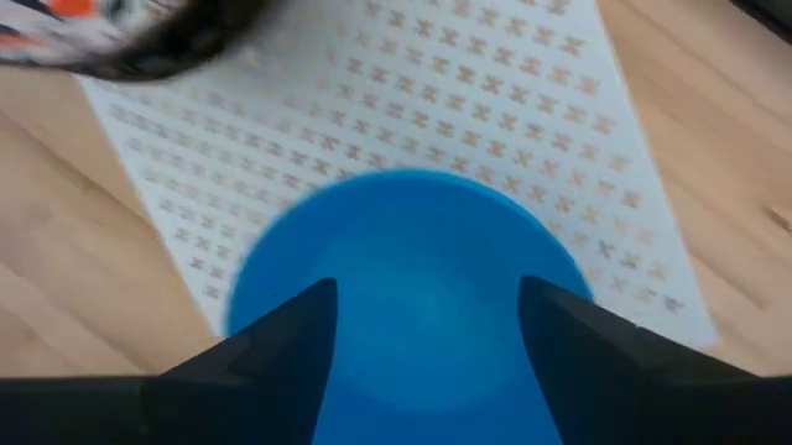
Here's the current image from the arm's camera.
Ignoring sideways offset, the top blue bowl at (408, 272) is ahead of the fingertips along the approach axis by 5 cm.
